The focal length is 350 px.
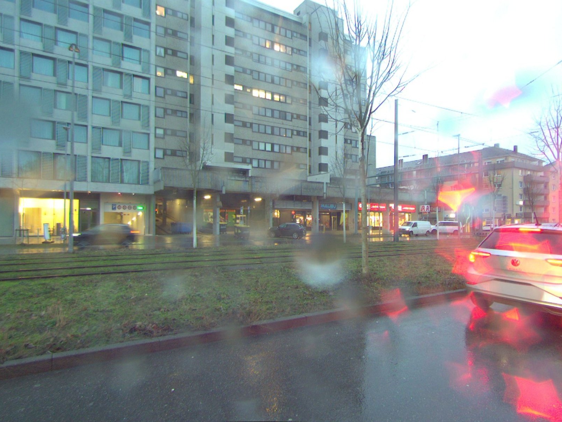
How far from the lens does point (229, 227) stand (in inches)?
1838

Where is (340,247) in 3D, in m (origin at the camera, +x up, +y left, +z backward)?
(-1.60, -2.71, -15.88)

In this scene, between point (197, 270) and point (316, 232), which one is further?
point (316, 232)

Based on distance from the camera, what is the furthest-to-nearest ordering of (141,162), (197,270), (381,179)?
1. (381,179)
2. (141,162)
3. (197,270)

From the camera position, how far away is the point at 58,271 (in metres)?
7.76

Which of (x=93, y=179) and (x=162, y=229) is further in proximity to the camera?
(x=162, y=229)

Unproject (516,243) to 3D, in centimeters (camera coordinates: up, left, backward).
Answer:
(-47, -347, -526)

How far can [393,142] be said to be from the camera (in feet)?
82.8

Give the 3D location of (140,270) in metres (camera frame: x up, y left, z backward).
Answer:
(-1.37, 3.38, -8.17)

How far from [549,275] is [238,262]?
22.5ft

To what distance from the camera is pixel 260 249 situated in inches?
579

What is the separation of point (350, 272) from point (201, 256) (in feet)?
18.7

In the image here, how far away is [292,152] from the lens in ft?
197

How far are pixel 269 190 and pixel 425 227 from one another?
2487 centimetres

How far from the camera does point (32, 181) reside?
29774 mm

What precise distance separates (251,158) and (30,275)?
4946cm

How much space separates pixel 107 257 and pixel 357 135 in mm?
8367

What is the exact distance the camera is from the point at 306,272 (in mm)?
8531

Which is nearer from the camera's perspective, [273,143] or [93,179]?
[93,179]

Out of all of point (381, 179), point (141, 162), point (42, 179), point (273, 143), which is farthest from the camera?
point (273, 143)

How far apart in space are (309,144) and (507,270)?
58.4 m

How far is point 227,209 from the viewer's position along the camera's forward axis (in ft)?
153

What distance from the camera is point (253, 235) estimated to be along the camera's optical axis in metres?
36.1
